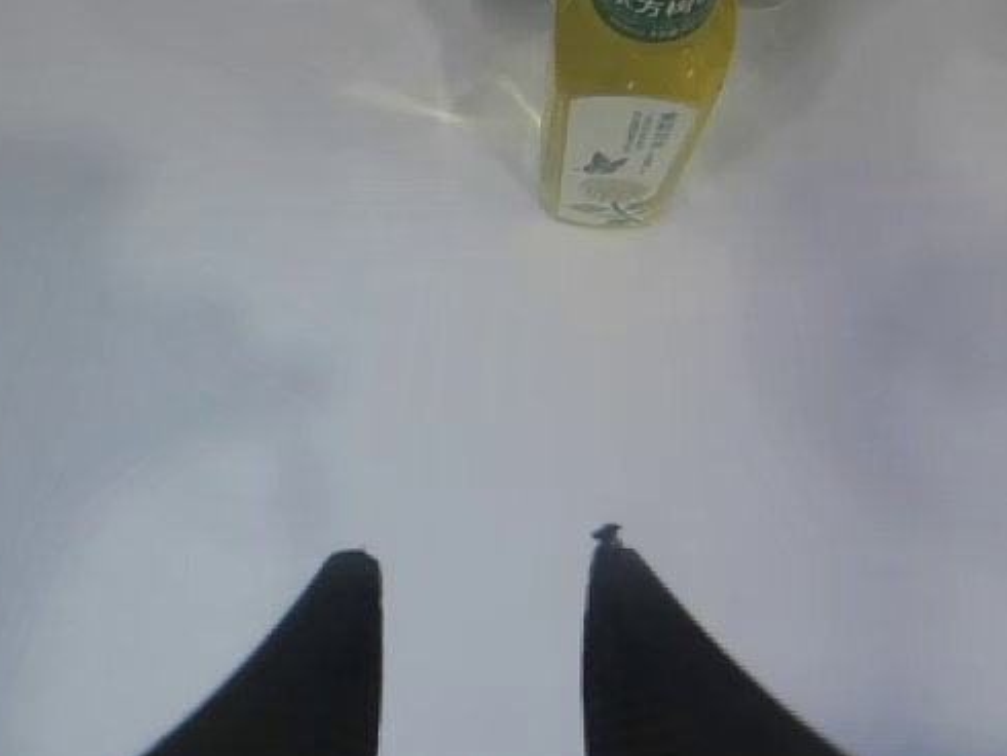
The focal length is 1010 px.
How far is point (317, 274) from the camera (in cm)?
46.2
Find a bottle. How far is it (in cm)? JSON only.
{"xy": [648, 1], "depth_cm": 30.3}
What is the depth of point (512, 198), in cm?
46.8
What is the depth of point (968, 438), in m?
0.438
